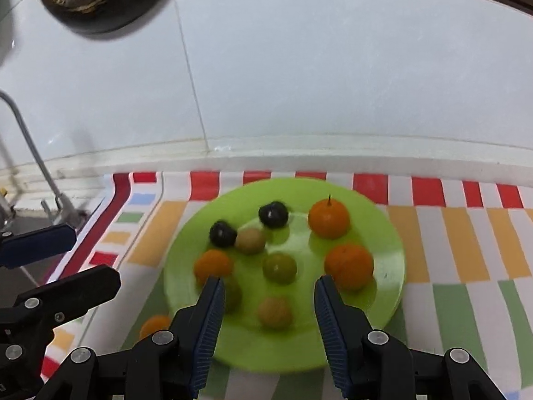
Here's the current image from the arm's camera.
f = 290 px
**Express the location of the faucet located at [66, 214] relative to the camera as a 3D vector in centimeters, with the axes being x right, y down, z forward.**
(-30.0, 0.9, 34.3)

